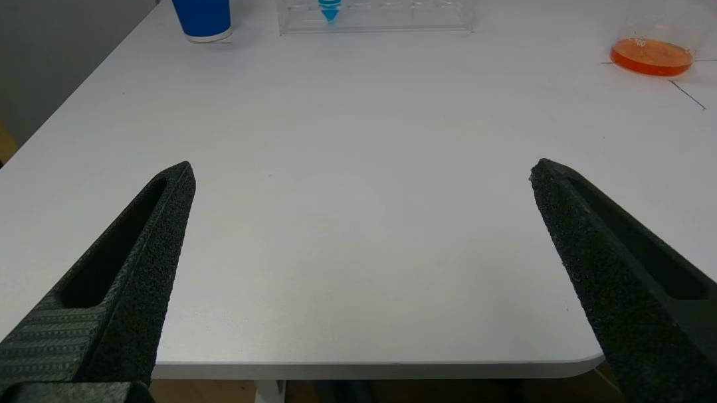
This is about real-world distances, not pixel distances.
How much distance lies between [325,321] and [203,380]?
0.074 metres

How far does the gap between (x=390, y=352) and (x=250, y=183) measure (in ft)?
0.531

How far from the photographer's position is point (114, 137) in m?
0.359

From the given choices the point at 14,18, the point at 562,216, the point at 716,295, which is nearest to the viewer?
the point at 716,295

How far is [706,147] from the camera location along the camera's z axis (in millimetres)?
344

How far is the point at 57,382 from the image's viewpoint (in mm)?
60

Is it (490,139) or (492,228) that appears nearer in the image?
(492,228)

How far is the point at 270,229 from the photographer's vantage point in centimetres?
28.1

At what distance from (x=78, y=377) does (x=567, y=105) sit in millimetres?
417

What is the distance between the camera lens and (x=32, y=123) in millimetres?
906

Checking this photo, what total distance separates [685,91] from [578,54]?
0.106 m

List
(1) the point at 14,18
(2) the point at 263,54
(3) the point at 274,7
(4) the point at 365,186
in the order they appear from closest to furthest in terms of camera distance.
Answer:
(4) the point at 365,186 → (2) the point at 263,54 → (3) the point at 274,7 → (1) the point at 14,18

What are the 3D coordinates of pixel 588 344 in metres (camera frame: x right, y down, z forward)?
(0.115, 0.072, 0.224)

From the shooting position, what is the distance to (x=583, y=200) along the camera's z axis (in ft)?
0.335

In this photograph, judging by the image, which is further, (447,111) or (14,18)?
(14,18)

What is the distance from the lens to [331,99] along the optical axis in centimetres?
40.2

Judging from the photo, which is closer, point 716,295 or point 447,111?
point 716,295

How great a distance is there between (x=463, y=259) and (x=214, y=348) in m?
0.150

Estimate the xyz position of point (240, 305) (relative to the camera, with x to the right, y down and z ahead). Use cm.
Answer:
(-6.7, 5.9, 24.0)

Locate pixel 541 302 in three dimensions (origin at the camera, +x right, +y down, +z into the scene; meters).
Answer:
(0.100, 0.055, 0.243)

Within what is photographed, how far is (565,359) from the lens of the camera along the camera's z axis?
0.217 m

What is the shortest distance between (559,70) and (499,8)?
7.39 inches

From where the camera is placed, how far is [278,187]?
31.2cm
